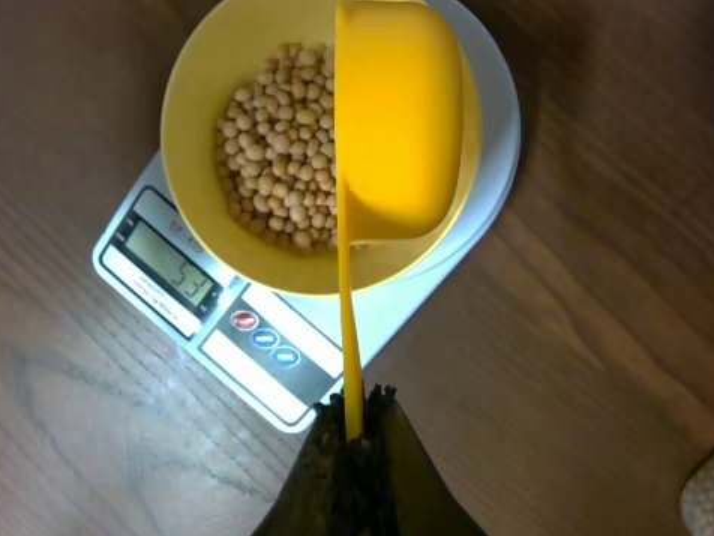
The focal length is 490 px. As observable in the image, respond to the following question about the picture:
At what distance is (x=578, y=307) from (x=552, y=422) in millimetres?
65

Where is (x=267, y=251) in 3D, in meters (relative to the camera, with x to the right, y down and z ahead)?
(-0.038, -0.007, 0.206)

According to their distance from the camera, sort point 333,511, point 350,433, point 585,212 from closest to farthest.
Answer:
point 333,511 < point 350,433 < point 585,212

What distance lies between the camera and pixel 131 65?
0.263 m

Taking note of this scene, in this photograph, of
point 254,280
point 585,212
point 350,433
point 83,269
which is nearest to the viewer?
point 350,433

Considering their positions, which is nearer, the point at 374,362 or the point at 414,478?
the point at 414,478

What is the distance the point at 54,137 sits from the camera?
0.889 feet

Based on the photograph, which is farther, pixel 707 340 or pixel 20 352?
pixel 20 352

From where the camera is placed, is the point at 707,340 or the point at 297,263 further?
the point at 707,340

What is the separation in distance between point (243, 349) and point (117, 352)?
85mm

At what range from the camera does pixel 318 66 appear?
0.209 meters

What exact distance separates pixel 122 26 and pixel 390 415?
0.274 meters

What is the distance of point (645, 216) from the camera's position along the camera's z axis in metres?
0.250

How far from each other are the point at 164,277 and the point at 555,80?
22.7 centimetres

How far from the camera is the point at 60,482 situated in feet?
0.974

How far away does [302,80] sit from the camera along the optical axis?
0.681ft

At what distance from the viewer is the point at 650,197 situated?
0.249 metres

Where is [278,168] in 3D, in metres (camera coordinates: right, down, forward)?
(-0.033, -0.041, 0.203)

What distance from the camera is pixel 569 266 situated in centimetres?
25.6

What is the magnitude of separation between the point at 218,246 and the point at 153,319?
9.9cm

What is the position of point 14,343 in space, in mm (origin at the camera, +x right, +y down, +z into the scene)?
(-208, 46, 288)

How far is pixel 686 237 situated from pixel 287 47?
0.217 meters

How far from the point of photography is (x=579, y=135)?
9.77 inches
